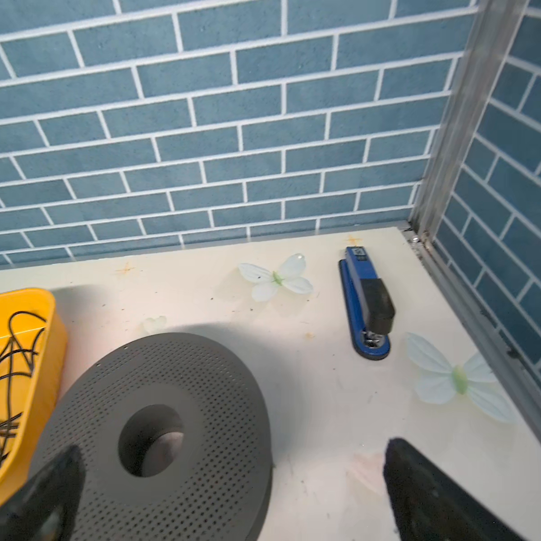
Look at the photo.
1. Which way along the left-right axis of the frame is the hand from the blue stapler?
Left
2. Based on the image, should the gripper go right or left to line up with the grey spool?
Left
3. On the screen, which way vertically is the grey spool from the blue stapler? Up or down?
Down
